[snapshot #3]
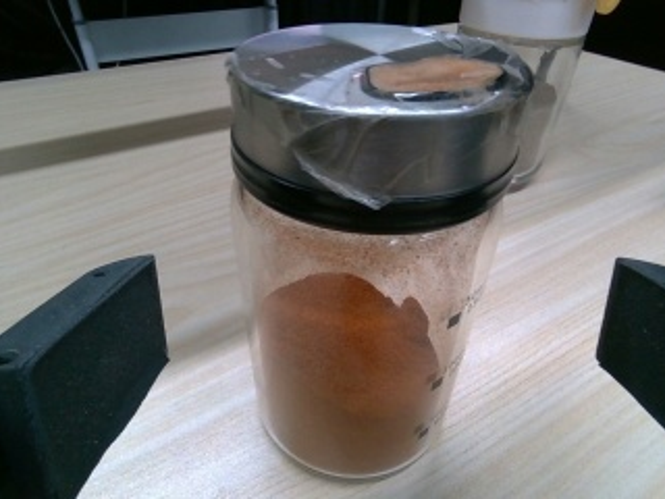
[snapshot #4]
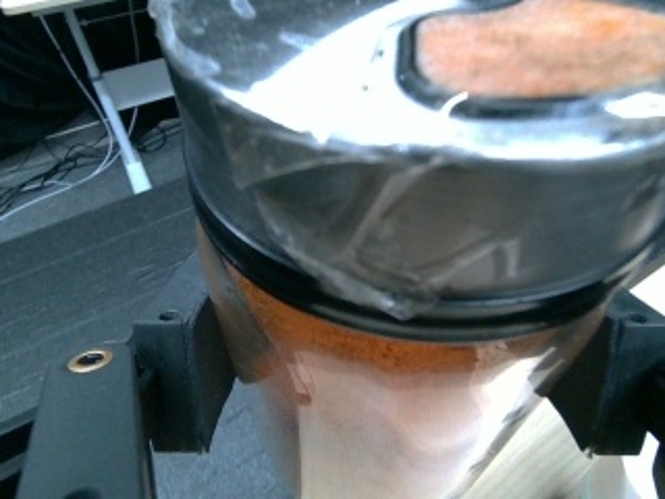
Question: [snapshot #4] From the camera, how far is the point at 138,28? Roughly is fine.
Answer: ~74 inches

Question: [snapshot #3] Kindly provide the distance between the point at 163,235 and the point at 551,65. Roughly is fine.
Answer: ~10 inches

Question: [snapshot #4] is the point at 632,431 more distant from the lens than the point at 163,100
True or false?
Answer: False

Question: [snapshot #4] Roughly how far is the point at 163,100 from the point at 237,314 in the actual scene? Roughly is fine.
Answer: ~91 inches

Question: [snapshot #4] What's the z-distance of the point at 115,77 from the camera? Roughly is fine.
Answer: ~71 inches

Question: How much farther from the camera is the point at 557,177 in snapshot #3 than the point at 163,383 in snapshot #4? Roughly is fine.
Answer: 10 inches

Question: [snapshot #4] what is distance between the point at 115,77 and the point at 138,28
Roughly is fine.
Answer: ~10 inches

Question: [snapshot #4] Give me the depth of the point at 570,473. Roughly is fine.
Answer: ~14 inches

